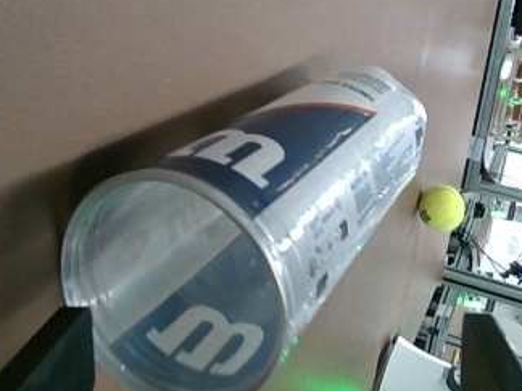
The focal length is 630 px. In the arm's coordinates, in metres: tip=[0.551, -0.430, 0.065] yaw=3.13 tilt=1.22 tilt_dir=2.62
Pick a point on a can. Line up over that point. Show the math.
Can: at (255, 234)
Going straight down, the gripper lands at: (79, 278)
Gap right in the image ≈ 0.017 m
Gap up in the image ≈ 0.022 m
Image right, in the arm's axes = (cos(yaw), sin(yaw)) = (cos(3.13), sin(3.13)) = (-1.000, 0.012)
Image up, in the arm's axes = (-sin(yaw), cos(yaw)) = (-0.012, -1.000)
Move = gap right · image right + gap up · image up = 0.017 · (-1.000, 0.012) + 0.022 · (-0.012, -1.000) = (-0.017, -0.022) m
Target = tip + move = (0.551, -0.430) + (-0.017, -0.022) = (0.534, -0.452) m
Distance to move = √((-0.017)² + (-0.022)²) = 0.028 m
Already lined up (within 0.02 m)? 0.028 ≥ 0.02, so no
